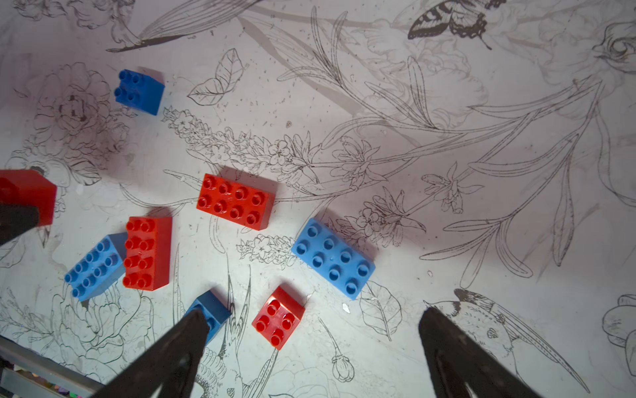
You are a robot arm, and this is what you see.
Prompt: How far apart are the fingertips and the long blue brick at (98,270) in millimetres? Return JSON.
Response: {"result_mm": 245}

Prompt: How far is the small blue brick at (321,249) laterally from where the fingertips are in millimetres? Return JSON. Count left as positive.
Response: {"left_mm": -6}

Prompt: Does the TCP fall short of the small blue brick at (321,249) after 100 mm along its heading? Return JSON.
Response: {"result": false}

